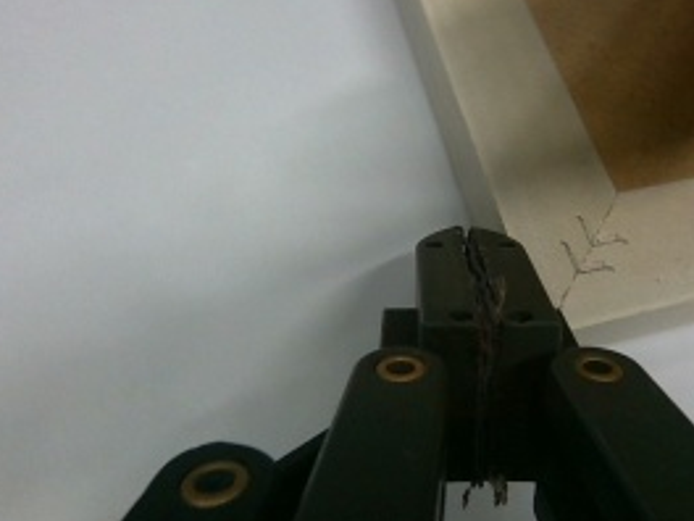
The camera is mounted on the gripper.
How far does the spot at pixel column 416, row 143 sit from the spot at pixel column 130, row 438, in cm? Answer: 8.2
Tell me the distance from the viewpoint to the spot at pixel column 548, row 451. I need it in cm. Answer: 7.2
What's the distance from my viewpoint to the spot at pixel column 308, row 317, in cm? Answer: 11.5
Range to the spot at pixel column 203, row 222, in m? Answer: 0.127
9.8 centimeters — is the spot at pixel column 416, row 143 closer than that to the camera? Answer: Nope
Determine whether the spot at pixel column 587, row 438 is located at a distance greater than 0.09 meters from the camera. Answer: Nope
